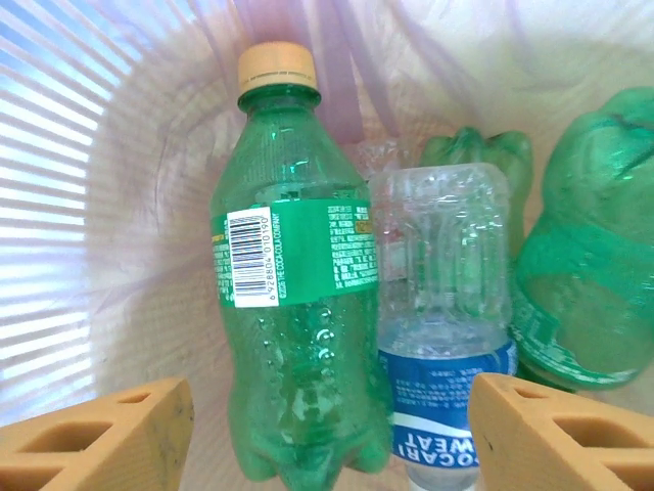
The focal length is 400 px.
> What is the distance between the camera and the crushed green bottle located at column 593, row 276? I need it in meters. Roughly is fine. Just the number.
0.14
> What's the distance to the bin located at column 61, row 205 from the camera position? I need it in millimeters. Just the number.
130
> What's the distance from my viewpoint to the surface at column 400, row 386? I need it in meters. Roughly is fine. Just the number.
0.15
